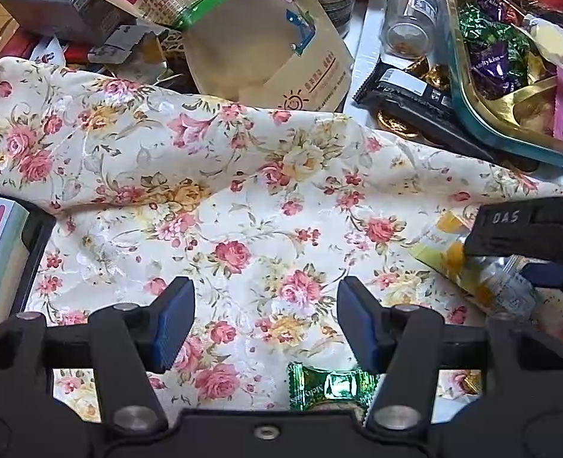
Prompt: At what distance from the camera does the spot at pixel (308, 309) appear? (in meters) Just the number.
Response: 0.299

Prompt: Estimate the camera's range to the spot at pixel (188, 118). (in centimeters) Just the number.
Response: 27.6

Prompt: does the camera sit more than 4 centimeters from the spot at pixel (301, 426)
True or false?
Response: true

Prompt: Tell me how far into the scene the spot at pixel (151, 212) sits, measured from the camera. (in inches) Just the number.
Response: 12.5

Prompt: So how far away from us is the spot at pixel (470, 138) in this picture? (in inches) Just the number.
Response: 12.9

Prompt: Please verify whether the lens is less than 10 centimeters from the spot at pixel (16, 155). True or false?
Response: false

